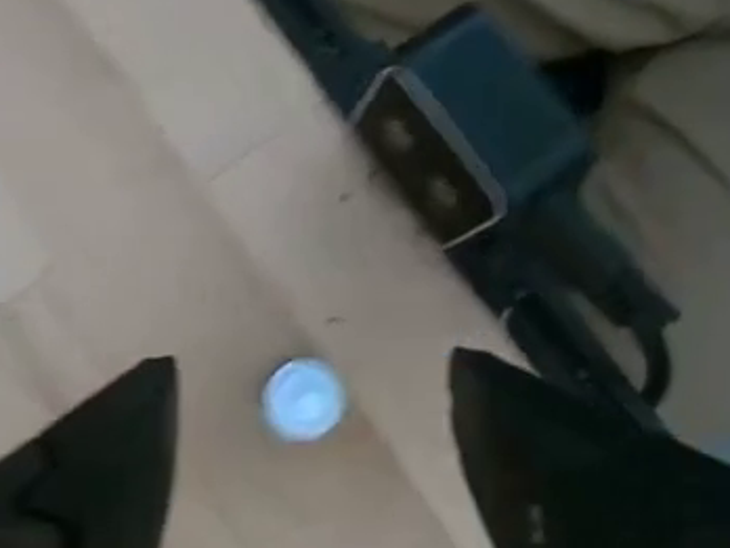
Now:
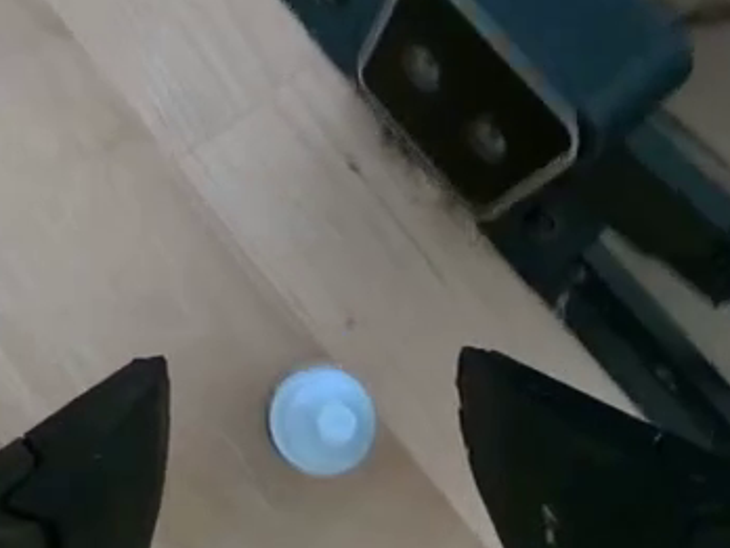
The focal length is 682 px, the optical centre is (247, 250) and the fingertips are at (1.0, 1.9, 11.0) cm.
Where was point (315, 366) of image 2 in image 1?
[305, 351]
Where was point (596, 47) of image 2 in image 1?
[521, 143]
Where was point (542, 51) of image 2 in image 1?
[481, 142]
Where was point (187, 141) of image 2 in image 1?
[212, 169]
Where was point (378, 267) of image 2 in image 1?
[361, 278]
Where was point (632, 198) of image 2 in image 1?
[552, 247]
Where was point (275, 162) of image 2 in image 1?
[283, 189]
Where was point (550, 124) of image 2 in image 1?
[482, 197]
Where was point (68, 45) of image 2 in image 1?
[119, 84]
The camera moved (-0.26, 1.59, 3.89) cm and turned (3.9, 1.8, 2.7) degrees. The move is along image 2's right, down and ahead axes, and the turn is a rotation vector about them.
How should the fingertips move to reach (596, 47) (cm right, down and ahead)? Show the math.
In image 1: (521, 143)
Lens distortion: small
With the camera's turn undone = (521, 143) rotated by (-3.9, -1.8, -2.7) degrees = (490, 179)
Parallax in y = 179 - 47 = 132 px
Pixels from centre = 179 - 250 = -71 px
Depth = (focal length × move down - pixels from centre × move ahead) / parallax = (682 × 1.59 - (-71) × 3.89) / 132 = (1084.38 - (-276.19)) / 132 = 1360.57 / 132 = 10.3 cm
Right of the camera = (x - centre x) × depth / focal length = (596 - 247) × 10.3 / 682 = 5.3 cm
Down from the camera = (y - centre y) × depth / focal length = (47 - 250) × 10.3 / 682 = -3.1 cm
From the fingertips = (right, down, depth) - fingertips = (5.3, -3.1, 10.3) - (1.0, 1.9, 11.0) = (4.3, -5.0, -0.7) cm
Would closing now pinch that exact spot? no
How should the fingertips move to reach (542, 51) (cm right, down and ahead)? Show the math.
In image 1: (481, 142)
Lens distortion: small
With the camera's turn undone = (481, 142) rotated by (-3.9, -1.8, -2.7) degrees = (451, 180)
Parallax in y = 180 - 51 = 129 px
Pixels from centre = 180 - 250 = -70 px
Depth = (focal length × move down - pixels from centre × move ahead) / parallax = (682 × 1.59 - (-70) × 3.89) / 129 = (1084.38 - (-272.3)) / 129 = 1356.68 / 129 = 10.5 cm
Right of the camera = (x - centre x) × depth / focal length = (542 - 247) × 10.5 / 682 = 4.5 cm
Down from the camera = (y - centre y) × depth / focal length = (51 - 250) × 10.5 / 682 = -3.1 cm
From the fingertips = (right, down, depth) - fingertips = (4.5, -3.1, 10.5) - (1.0, 1.9, 11.0) = (3.5, -5.0, -0.5) cm
Would closing now pinch that exact spot? no
